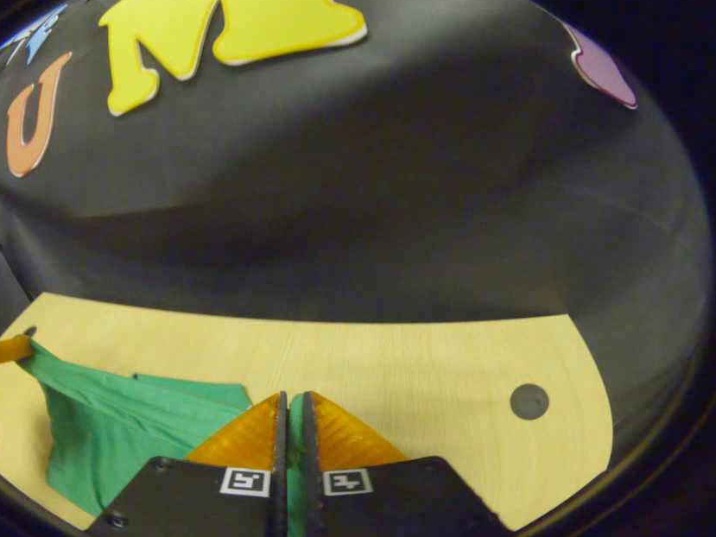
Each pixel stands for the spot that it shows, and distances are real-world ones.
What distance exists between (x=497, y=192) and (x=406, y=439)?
0.281m

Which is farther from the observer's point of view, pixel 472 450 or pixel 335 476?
pixel 472 450

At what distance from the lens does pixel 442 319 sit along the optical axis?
1.208ft

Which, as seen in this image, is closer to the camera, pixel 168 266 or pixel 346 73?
pixel 346 73

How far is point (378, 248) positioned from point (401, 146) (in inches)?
5.07

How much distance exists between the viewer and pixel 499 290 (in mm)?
328

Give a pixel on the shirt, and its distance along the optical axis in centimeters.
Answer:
[112,426], 15.2 centimeters

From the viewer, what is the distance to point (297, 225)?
297 mm

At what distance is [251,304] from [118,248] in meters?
0.265

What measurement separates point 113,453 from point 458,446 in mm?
337

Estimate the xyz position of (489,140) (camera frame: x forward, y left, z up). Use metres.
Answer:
(0.215, -0.133, 0.135)

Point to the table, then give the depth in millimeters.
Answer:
(415,365), 283 millimeters

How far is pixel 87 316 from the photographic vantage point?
300 millimetres

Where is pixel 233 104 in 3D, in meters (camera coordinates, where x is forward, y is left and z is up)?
(0.207, 0.110, 0.188)

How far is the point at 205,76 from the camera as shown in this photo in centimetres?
18.4

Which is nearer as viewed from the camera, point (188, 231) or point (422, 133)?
point (422, 133)

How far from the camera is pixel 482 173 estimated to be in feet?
0.786

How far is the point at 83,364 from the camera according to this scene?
0.215m

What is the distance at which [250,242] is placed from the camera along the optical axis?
31.5 centimetres
